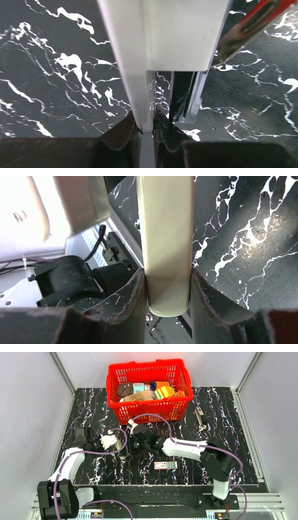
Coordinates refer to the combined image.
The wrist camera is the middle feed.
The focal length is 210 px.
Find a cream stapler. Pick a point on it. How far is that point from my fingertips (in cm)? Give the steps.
Where the fingertips would meet: at (169, 273), depth ≈ 14.9 cm
Cream stapler: at (164, 212), depth ≈ 11.4 cm
Forward = object depth - fingertip depth = 11.4 - 14.9 = -3.5 cm
Right of the fingertips ≈ -0.3 cm
Down from the fingertips ≈ -3.8 cm
Distance = sqrt(forward^2 + right^2 + down^2) = sqrt((-3.5)^2 + (-0.3)^2 + (-3.8)^2) = 5.2 cm
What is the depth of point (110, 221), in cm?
42.5
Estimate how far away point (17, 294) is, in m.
0.28
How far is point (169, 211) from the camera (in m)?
0.11
